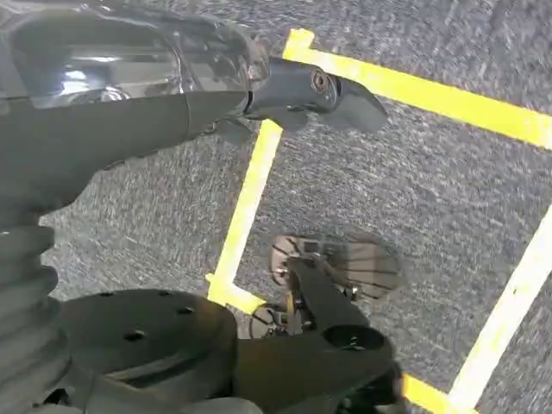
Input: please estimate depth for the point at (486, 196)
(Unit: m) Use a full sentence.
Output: The point at (486, 196) sits 0.458 meters from the camera.
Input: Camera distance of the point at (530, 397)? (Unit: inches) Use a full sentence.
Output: The point at (530, 397) appears at a camera distance of 18.1 inches.
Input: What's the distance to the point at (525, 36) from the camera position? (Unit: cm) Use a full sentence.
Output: Looking through the camera, the point at (525, 36) is about 42.5 centimeters away.
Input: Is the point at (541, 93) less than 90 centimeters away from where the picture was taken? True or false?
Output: True
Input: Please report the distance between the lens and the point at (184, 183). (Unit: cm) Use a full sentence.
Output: The point at (184, 183) is at a depth of 63.8 centimeters.
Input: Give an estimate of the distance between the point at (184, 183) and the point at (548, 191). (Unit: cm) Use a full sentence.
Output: From the point at (184, 183) to the point at (548, 191) it is 53.6 centimeters.
